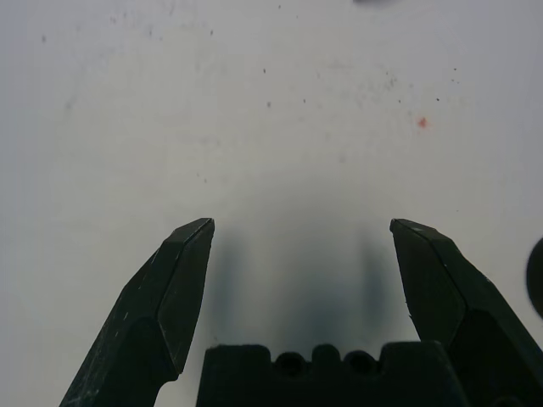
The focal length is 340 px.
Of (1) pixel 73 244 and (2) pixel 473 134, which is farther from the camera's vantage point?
(2) pixel 473 134

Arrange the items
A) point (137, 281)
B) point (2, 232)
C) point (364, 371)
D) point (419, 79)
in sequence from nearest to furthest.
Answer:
point (364, 371) < point (137, 281) < point (2, 232) < point (419, 79)

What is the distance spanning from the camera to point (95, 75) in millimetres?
147

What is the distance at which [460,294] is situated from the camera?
0.261 ft

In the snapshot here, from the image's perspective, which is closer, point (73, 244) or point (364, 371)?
point (364, 371)

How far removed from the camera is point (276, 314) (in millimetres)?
157

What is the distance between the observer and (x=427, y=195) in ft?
0.586

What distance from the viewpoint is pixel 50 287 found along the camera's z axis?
5.39 inches

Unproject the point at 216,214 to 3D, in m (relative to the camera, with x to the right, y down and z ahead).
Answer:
(-0.025, 0.005, 0.154)

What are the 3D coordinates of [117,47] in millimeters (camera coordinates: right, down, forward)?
(-71, -71, 150)

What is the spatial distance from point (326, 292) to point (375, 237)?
38 mm

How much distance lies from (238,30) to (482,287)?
15.1 cm

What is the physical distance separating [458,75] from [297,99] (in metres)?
0.099

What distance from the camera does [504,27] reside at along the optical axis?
0.199 m

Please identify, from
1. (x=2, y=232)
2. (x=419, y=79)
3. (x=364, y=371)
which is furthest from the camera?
(x=419, y=79)

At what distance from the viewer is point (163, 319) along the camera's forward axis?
0.079 m

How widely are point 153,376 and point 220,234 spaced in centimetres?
7.9

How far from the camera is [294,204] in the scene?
0.533ft

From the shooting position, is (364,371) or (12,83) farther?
(12,83)

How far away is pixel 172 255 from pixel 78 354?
0.085 m

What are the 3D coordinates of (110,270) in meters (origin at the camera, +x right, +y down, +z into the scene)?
(-0.070, 0.029, 0.143)

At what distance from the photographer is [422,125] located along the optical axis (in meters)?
0.181
